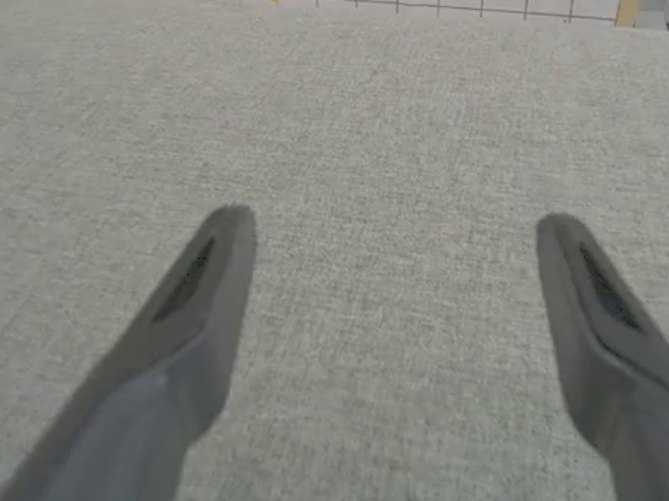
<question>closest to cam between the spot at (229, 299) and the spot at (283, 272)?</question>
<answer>The spot at (229, 299).</answer>
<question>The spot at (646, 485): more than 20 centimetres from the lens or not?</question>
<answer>No.</answer>
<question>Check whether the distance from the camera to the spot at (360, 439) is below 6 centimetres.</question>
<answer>No.</answer>
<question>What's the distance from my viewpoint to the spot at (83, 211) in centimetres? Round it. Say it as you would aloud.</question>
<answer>Eighteen centimetres.</answer>
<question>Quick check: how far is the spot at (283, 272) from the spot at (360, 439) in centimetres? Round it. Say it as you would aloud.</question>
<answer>Five centimetres.</answer>
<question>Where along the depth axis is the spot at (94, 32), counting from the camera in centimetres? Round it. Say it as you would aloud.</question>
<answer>Twenty-eight centimetres.</answer>
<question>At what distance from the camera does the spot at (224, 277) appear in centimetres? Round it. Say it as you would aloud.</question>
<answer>Nine centimetres.</answer>
